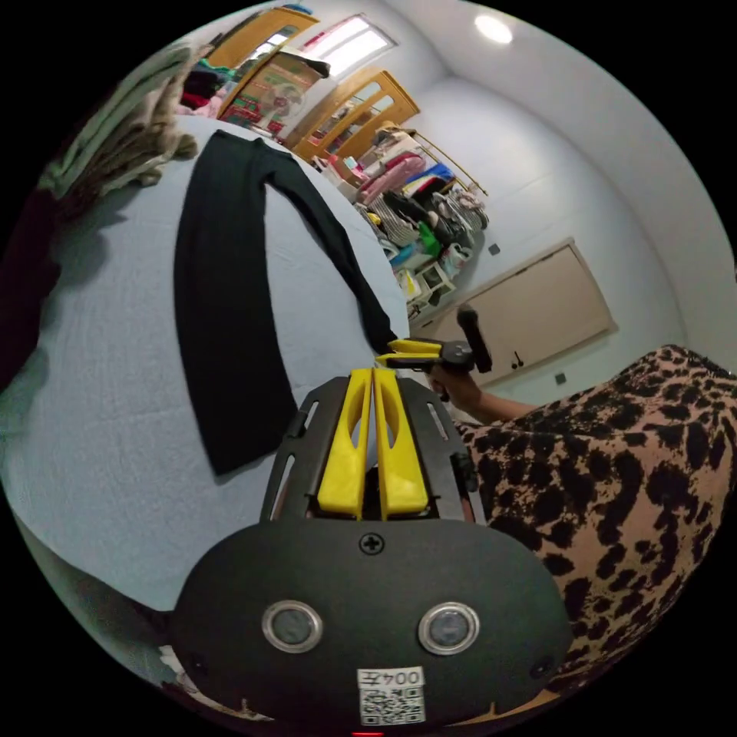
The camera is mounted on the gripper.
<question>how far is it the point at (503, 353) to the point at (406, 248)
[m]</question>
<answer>1.93</answer>
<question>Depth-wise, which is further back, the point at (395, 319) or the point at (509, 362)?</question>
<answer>point at (509, 362)</answer>
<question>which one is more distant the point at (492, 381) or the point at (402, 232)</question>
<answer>point at (492, 381)</answer>
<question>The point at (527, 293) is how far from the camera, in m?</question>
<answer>2.35</answer>
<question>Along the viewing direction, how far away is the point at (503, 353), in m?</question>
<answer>2.74</answer>
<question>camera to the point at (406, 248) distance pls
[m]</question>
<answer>2.30</answer>
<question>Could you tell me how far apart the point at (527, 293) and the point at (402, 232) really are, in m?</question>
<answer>1.83</answer>
